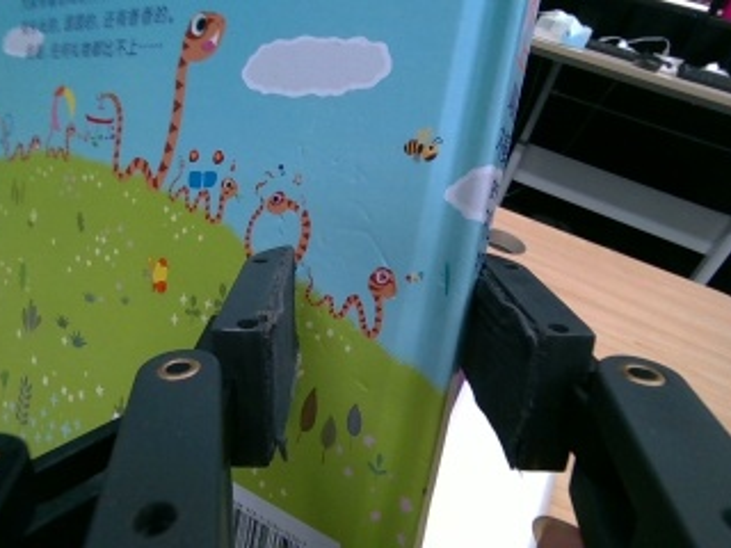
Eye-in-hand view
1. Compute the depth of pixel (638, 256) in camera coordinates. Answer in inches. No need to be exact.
81 inches.
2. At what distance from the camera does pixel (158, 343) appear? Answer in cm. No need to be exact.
13 centimetres.
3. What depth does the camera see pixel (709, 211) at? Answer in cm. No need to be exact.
171 centimetres.
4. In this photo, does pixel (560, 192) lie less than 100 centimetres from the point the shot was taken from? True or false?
False.
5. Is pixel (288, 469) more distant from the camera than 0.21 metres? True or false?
False.
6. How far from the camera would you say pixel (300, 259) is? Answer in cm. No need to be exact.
10 centimetres.
